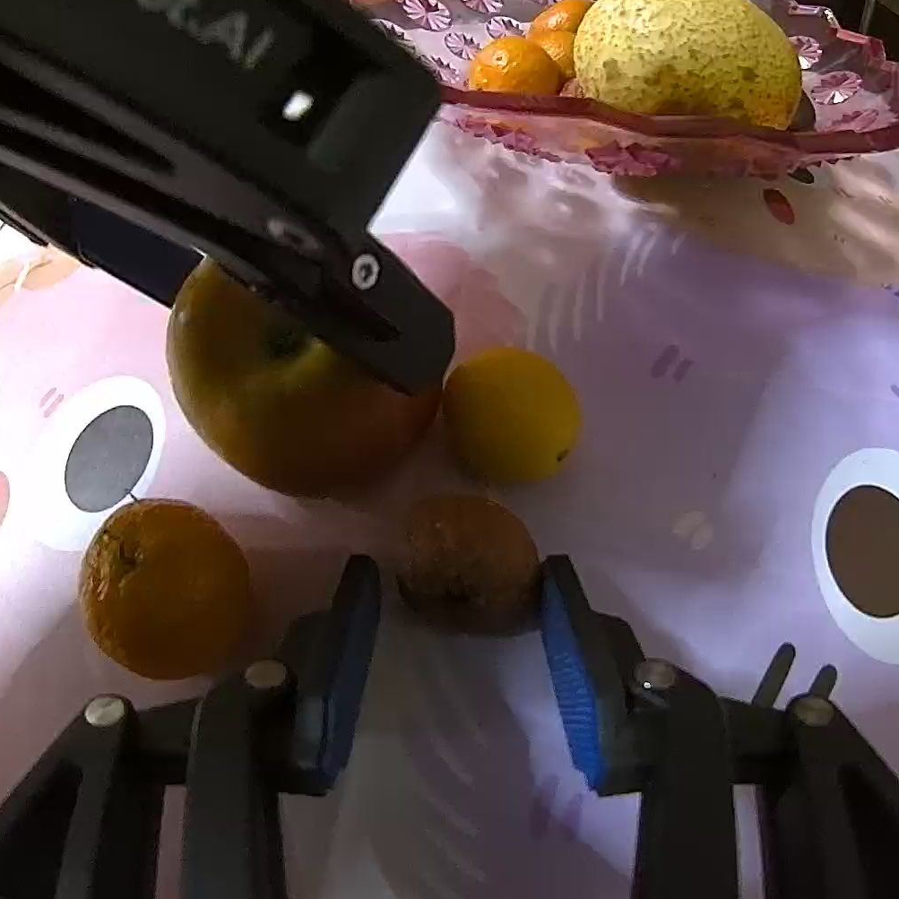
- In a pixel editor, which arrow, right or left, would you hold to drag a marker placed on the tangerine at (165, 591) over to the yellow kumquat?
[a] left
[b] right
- b
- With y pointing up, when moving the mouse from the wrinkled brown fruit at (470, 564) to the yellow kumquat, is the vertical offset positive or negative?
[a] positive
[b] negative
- a
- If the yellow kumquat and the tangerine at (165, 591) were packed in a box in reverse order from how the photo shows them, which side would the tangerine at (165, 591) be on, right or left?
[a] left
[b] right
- b
